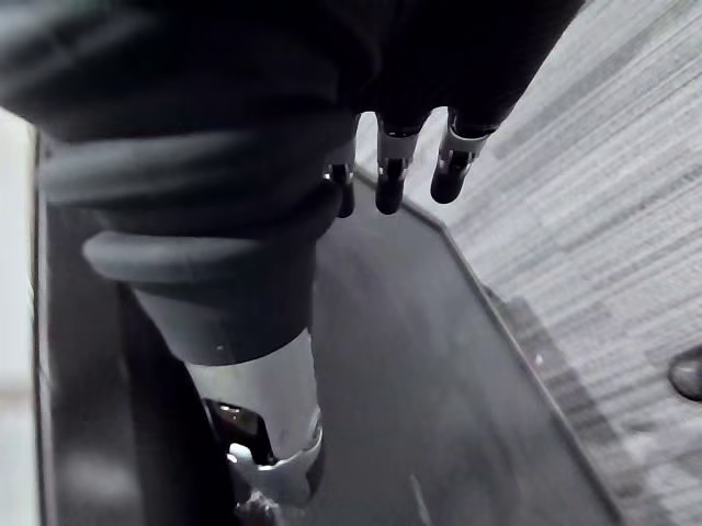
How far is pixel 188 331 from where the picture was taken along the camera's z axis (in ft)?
0.203

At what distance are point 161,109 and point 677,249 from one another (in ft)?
2.140

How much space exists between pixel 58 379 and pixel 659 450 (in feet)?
2.169

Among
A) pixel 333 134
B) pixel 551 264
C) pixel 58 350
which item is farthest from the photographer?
pixel 551 264

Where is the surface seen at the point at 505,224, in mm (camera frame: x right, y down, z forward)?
(309, -101, 627)

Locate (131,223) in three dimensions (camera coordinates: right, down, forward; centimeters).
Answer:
(-3.4, -0.9, 5.2)

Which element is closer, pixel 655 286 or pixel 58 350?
pixel 58 350

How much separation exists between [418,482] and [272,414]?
0.135 meters

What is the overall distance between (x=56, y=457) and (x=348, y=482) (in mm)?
108

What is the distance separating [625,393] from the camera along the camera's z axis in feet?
1.571

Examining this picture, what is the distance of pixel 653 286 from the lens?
0.474 m

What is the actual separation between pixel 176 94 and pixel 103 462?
89mm

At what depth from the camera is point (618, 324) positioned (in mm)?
496

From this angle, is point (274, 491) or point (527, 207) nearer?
point (274, 491)

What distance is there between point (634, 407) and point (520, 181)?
0.406m

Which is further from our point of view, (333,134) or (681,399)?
(681,399)

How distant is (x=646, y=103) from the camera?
507 millimetres

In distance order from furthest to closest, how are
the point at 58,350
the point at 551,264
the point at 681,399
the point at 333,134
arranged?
1. the point at 551,264
2. the point at 681,399
3. the point at 58,350
4. the point at 333,134

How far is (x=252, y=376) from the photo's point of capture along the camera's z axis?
67 millimetres

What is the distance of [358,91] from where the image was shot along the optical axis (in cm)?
6.5

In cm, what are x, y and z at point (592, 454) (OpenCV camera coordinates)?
(37.8, 26.8, 49.5)

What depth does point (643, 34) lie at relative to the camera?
0.517 metres

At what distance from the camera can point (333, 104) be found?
0.057 m
